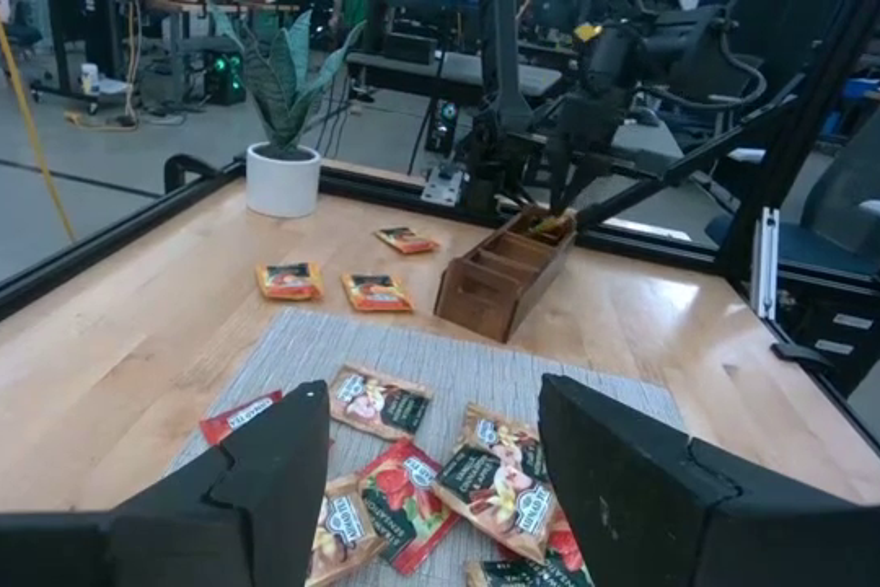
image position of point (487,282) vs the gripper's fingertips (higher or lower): higher
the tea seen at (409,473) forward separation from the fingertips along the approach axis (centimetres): 17.1
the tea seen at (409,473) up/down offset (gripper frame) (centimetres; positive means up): -15.5
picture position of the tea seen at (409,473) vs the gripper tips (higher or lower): lower
